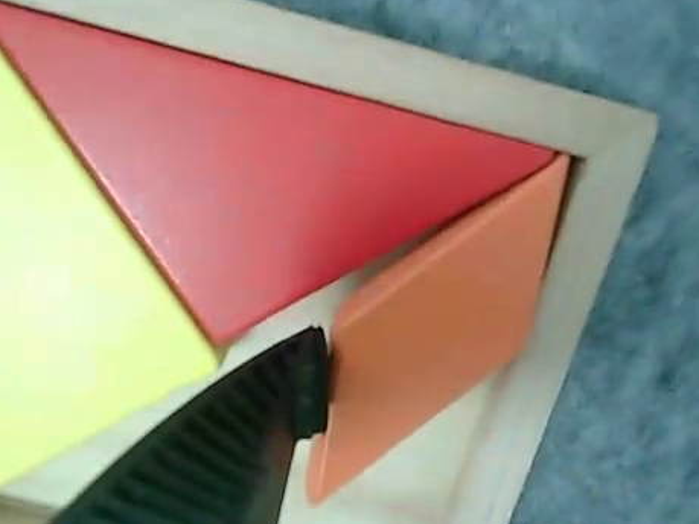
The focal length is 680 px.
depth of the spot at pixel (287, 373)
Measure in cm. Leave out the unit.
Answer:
11.2
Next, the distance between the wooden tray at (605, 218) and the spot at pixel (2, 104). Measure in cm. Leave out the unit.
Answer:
10.6
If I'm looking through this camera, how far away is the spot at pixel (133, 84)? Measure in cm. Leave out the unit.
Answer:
11.6
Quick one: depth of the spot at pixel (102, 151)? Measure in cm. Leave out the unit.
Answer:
12.0
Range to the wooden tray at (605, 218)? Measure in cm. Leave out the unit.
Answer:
12.1
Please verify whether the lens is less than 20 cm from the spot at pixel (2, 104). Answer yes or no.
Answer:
Yes
